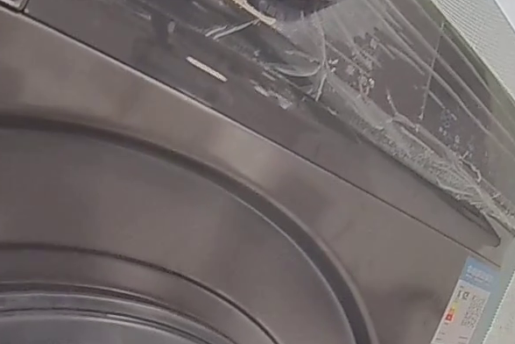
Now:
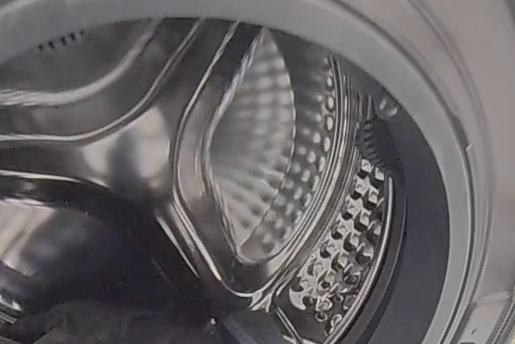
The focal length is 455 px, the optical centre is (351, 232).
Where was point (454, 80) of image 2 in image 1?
[247, 336]
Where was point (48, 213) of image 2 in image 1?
out of view
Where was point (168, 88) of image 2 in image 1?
hidden
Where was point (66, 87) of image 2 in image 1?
out of view
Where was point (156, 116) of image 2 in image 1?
hidden
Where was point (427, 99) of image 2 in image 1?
out of view
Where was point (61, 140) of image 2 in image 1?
out of view
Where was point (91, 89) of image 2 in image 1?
out of view
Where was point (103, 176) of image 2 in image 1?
out of view
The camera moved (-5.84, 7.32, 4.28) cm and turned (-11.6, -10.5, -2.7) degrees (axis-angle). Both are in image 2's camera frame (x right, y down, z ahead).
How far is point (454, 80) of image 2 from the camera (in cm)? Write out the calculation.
Same point in image 1: (247, 336)
Lens distortion: too large to triangulate
Depth by eye ≈ 19.7 cm
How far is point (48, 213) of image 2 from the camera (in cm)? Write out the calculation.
Same point in image 1: out of view, so can't triangulate
Depth by eye ≈ 39.7 cm
